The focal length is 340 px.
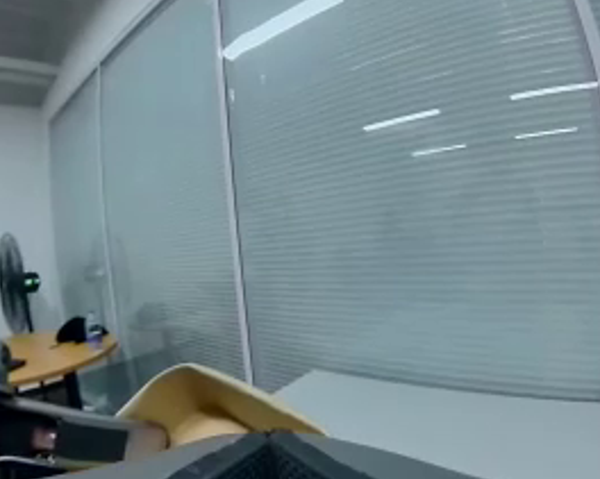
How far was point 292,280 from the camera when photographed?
1.061m

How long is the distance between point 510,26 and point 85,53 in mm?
2377

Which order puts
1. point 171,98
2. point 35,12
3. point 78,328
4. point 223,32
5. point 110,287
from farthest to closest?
point 35,12 → point 110,287 → point 78,328 → point 171,98 → point 223,32

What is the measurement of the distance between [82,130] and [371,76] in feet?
6.341

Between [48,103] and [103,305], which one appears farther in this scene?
[48,103]

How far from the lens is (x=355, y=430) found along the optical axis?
651 mm

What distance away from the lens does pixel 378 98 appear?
88.2 centimetres

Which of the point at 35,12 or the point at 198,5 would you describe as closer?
the point at 198,5

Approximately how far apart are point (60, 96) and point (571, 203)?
3.004 meters

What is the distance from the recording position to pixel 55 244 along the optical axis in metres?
2.367

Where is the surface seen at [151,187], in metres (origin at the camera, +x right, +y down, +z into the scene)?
(-0.676, -0.248, 1.485)

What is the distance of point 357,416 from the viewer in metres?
0.710

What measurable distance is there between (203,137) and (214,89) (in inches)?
7.26

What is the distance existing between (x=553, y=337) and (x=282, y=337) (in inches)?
29.99

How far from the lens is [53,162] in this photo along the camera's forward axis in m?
2.330

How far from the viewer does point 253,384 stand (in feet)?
3.864

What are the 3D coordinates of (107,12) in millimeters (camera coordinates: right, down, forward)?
(-1128, -1416, 1721)

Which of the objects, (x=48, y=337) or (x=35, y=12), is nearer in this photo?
(x=48, y=337)

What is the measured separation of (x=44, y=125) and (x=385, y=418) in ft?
10.582

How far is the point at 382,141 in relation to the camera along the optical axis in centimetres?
88.1

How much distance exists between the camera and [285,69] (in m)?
1.042

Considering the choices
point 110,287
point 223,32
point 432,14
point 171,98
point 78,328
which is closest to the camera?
point 432,14

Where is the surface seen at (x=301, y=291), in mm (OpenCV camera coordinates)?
(5, 160, 1044)
